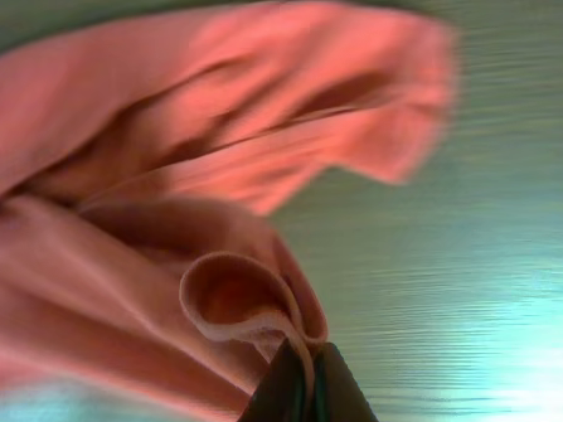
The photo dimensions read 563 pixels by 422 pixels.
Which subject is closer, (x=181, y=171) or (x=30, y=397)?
(x=181, y=171)

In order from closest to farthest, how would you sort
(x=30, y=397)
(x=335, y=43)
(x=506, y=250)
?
1. (x=335, y=43)
2. (x=506, y=250)
3. (x=30, y=397)

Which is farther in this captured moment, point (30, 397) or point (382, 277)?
point (30, 397)

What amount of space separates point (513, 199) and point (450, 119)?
0.06 metres

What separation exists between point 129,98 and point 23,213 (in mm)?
87

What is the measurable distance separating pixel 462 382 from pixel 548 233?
0.331ft

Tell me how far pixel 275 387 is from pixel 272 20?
6.97 inches

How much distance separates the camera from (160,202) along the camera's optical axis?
0.22 meters

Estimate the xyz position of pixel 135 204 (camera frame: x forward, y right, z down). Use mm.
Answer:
(224, -78, -3)

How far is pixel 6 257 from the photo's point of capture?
231 millimetres

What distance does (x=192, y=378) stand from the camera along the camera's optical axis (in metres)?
0.22

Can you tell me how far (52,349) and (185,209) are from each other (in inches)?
4.32

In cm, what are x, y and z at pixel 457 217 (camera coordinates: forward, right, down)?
(21.6, 9.6, 0.3)

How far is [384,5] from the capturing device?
19.9 centimetres

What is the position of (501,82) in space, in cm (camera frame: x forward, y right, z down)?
(19.7, 11.0, -6.4)

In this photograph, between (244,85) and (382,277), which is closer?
(244,85)

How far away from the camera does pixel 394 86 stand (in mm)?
196

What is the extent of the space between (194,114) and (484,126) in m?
0.15

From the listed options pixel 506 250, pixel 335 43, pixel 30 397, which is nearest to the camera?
pixel 335 43

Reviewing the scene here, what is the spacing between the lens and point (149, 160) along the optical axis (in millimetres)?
224

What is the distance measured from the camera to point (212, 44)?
20.3cm

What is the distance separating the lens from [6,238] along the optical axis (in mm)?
231

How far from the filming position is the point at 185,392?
0.23 metres
